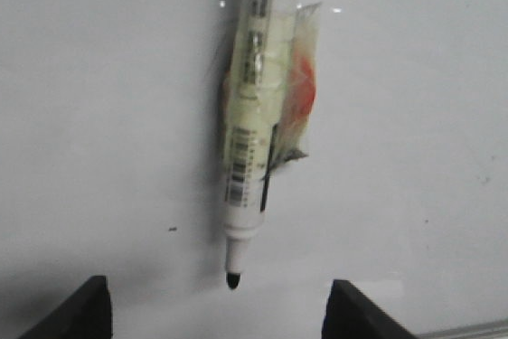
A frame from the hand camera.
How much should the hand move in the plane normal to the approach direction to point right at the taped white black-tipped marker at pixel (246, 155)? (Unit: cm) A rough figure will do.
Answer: 1 centimetre right and 3 centimetres up
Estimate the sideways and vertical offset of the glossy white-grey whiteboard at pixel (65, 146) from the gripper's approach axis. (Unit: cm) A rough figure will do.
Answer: 5 centimetres left, 3 centimetres up
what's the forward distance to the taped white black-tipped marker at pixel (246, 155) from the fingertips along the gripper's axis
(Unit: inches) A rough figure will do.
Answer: ~1 inch
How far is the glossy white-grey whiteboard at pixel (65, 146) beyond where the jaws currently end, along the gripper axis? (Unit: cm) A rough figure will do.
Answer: ~5 centimetres
